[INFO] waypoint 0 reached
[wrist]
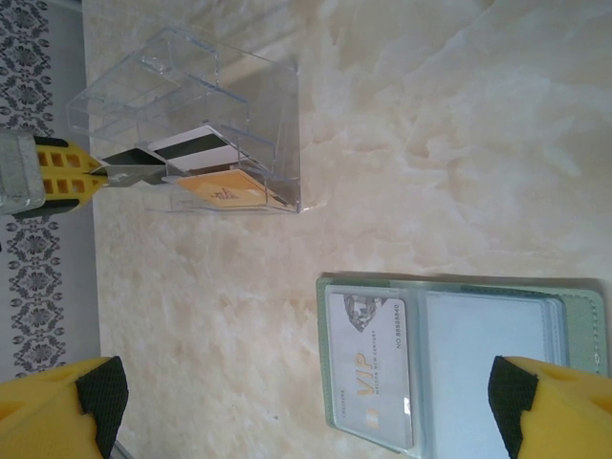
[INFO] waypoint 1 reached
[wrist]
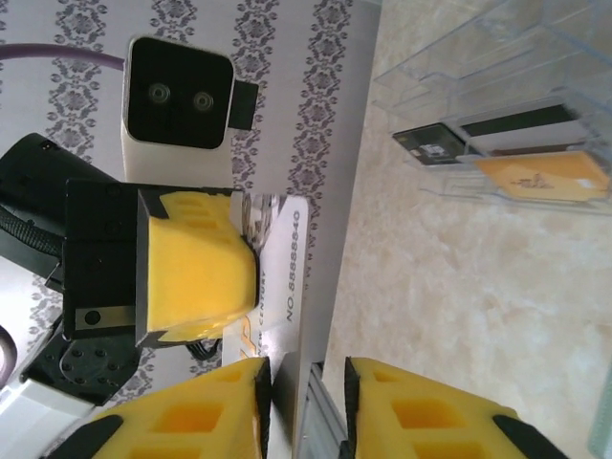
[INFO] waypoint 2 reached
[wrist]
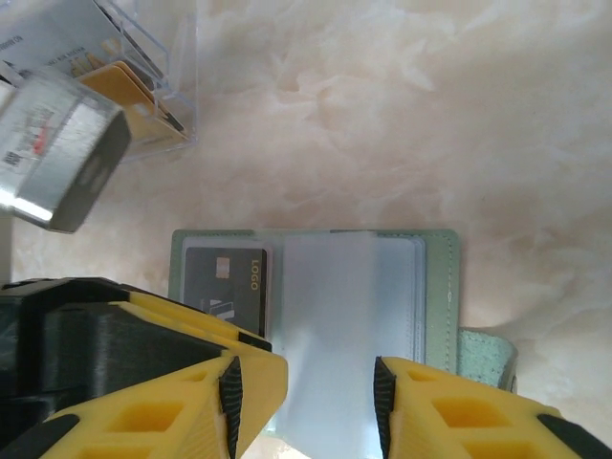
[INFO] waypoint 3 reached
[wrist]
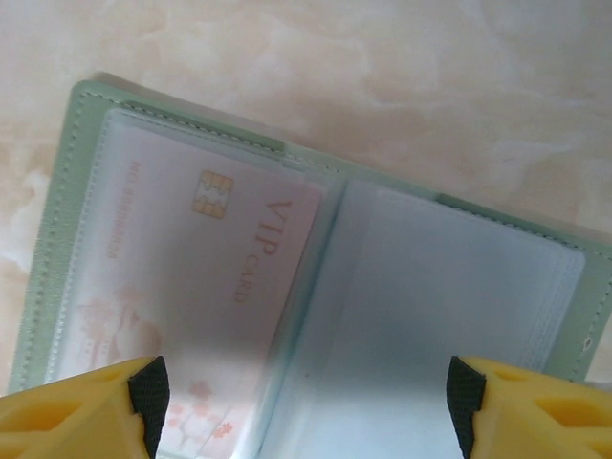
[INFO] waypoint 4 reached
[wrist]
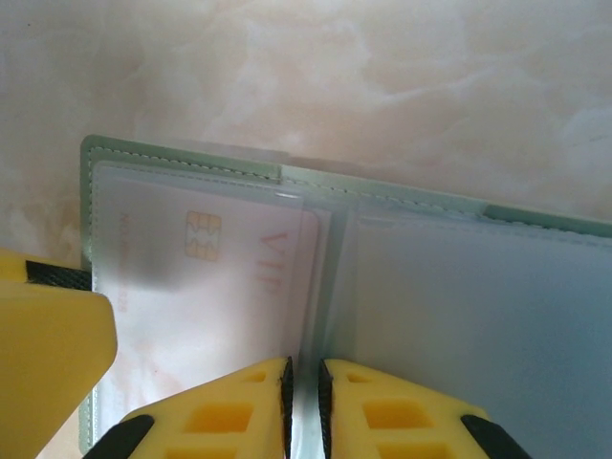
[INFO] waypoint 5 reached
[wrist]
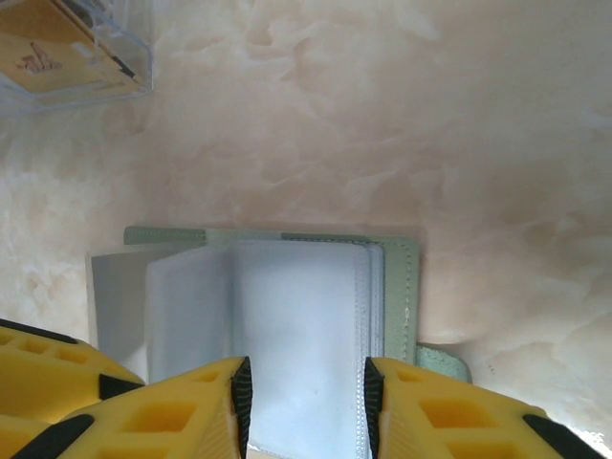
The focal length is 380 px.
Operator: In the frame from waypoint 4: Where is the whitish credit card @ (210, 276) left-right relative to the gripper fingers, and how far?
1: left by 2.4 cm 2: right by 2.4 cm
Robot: 1: left by 2.4 cm
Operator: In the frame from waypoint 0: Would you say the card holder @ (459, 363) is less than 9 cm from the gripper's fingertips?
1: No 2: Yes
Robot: 1: No
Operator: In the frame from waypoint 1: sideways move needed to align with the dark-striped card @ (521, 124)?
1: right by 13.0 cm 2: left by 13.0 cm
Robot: 1: right by 13.0 cm
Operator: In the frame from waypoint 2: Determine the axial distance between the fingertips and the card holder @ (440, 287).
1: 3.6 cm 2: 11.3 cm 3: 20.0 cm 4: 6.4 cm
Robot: 4: 6.4 cm
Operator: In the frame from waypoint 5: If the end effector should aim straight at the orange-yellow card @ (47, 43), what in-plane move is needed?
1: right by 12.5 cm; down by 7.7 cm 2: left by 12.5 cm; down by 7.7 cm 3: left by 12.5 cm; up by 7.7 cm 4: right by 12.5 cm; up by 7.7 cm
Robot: 3: left by 12.5 cm; up by 7.7 cm
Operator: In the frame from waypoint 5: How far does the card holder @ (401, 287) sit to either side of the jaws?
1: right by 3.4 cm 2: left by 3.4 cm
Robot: 1: right by 3.4 cm
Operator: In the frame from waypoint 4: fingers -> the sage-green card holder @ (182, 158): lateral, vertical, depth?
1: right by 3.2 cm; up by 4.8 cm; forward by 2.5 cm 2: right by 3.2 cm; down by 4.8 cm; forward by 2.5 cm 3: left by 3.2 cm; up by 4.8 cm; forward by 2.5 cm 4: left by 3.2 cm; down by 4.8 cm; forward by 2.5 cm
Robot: 3: left by 3.2 cm; up by 4.8 cm; forward by 2.5 cm
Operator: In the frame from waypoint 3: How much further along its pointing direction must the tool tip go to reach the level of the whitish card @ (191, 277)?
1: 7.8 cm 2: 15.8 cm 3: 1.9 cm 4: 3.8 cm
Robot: 3: 1.9 cm
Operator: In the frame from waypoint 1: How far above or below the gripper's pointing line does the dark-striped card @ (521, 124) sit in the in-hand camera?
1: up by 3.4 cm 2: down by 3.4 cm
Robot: 1: up by 3.4 cm
